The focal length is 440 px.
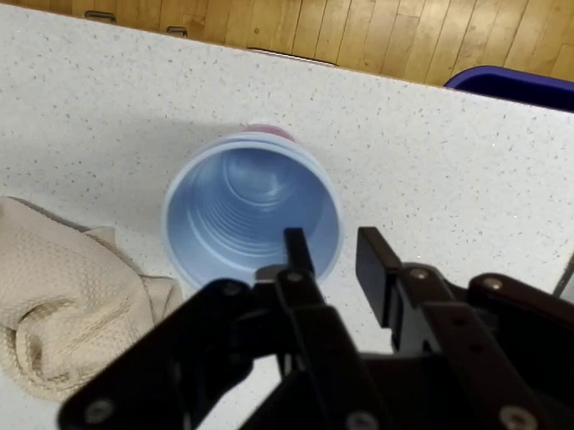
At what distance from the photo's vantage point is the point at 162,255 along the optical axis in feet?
1.248

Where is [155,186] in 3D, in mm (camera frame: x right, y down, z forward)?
(-110, -24, 356)

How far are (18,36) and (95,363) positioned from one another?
285 millimetres

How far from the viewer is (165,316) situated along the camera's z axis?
15.61 inches

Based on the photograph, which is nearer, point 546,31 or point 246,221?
point 246,221

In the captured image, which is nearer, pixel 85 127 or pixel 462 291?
pixel 462 291

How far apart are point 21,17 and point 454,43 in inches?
38.78

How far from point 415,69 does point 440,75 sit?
62mm

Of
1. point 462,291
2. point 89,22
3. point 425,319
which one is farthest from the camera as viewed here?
point 89,22

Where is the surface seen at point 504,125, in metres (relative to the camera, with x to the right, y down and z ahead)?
(0.158, -0.066, 0.335)

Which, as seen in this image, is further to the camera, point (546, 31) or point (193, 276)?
point (546, 31)

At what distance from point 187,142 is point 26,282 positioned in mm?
168

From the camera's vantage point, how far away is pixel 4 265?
0.329 m

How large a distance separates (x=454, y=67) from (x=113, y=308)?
3.282ft

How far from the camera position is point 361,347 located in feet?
1.346

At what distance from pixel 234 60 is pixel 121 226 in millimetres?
171

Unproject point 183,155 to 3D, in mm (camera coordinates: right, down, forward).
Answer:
(-84, -48, 346)

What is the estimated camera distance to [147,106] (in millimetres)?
332

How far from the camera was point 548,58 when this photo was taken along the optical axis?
1.064 m

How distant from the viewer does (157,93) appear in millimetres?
329

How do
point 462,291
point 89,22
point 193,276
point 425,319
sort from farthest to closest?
1. point 89,22
2. point 193,276
3. point 462,291
4. point 425,319

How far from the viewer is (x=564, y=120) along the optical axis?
334mm

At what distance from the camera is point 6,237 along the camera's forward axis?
338mm
